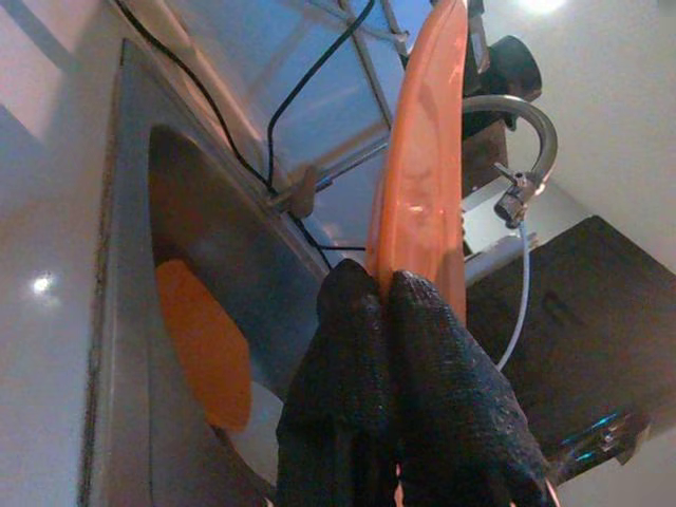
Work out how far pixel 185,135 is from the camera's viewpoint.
Estimated at 15.5 in.
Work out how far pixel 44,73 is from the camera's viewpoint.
Estimated at 8.4 in.
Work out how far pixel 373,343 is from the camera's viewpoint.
Estimated at 2.7 in.
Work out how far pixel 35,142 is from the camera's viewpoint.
Estimated at 7.0 in.
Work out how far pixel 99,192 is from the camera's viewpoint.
Estimated at 8.0 in.
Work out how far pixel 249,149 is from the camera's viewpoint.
Estimated at 21.7 in.
